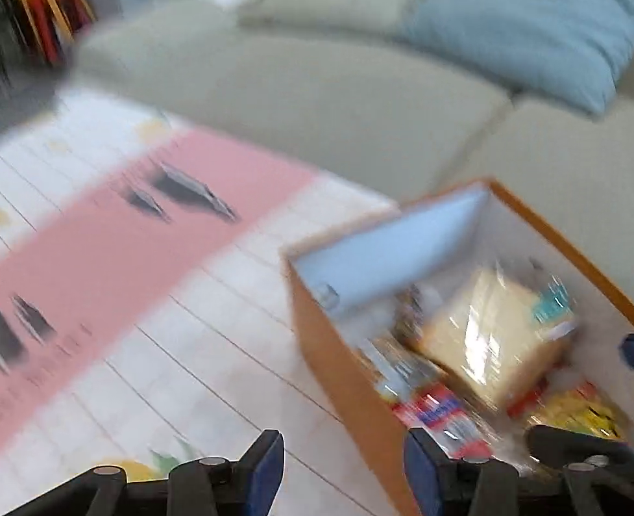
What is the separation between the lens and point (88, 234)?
0.585 m

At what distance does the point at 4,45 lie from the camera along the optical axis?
2.803 metres

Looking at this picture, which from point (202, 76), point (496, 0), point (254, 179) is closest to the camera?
point (254, 179)

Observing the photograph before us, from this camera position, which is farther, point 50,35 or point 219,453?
point 50,35

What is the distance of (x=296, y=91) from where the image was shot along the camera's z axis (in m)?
0.811

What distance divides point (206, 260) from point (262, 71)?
0.514 metres

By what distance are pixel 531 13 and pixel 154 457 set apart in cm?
89.2

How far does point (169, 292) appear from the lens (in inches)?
19.64

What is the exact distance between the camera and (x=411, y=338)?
382mm

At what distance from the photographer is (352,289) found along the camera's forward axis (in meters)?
0.426

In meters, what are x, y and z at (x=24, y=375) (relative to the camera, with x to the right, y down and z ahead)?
(-0.308, 0.111, 0.432)

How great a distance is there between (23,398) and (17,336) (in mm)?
90

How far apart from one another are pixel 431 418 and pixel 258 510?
256 millimetres

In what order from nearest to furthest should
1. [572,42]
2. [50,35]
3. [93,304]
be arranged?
[93,304] < [572,42] < [50,35]

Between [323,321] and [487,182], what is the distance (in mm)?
212

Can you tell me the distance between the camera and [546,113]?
714 millimetres

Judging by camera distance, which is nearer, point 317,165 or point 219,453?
point 219,453

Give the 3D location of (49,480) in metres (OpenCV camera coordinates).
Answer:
(-0.241, 0.186, 0.349)

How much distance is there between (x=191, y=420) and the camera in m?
0.391

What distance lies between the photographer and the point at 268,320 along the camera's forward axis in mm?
462

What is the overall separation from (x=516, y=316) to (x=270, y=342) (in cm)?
22.1

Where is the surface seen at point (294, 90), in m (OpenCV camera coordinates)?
(-0.040, -0.295, 0.816)

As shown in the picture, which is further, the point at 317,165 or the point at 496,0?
the point at 496,0
